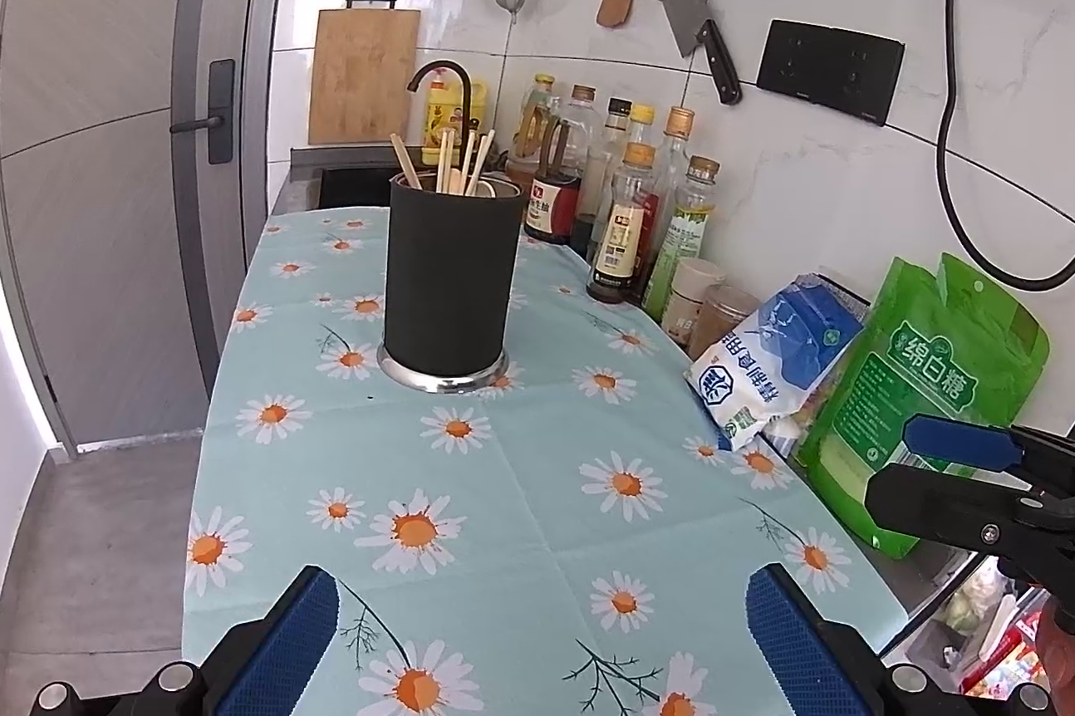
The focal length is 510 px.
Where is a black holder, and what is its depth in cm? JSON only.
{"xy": [453, 281], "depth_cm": 37.0}
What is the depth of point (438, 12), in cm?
94.4
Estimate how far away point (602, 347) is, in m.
0.528
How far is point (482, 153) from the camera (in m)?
0.394
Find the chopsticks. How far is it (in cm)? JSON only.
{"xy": [445, 167], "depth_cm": 39.5}
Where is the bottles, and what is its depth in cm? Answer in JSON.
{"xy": [627, 223], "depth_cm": 56.2}
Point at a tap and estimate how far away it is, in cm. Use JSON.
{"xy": [465, 103], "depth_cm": 101.1}
